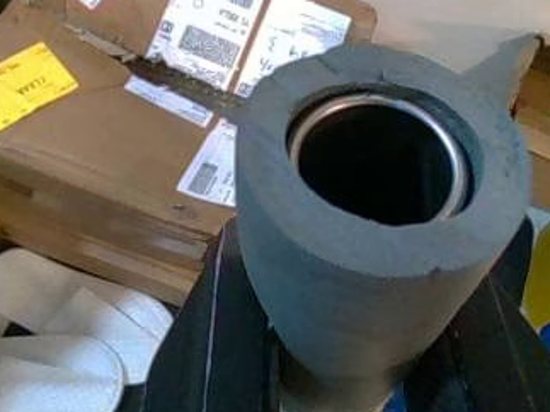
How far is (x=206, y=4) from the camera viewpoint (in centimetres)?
72.3

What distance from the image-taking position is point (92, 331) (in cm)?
86.5

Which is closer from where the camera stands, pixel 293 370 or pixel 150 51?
pixel 293 370

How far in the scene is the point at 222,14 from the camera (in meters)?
0.72

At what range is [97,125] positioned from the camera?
658mm

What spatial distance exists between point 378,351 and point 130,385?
2.731ft

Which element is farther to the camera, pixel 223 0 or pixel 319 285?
pixel 223 0

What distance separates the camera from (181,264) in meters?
0.77

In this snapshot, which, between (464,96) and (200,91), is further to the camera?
(200,91)

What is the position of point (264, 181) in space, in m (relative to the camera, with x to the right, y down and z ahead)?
(-0.001, -0.002, 0.063)

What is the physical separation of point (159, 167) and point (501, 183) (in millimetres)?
607

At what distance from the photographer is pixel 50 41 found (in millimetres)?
669

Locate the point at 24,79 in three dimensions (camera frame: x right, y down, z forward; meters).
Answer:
(-0.243, -0.123, 0.647)

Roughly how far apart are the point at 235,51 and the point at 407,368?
2.233 ft

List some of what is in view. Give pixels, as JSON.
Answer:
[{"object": "grey foam grip", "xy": [385, 220]}]

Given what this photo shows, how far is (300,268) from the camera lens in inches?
2.44

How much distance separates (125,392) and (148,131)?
1.161 feet

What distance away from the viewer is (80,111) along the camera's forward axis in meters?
0.66
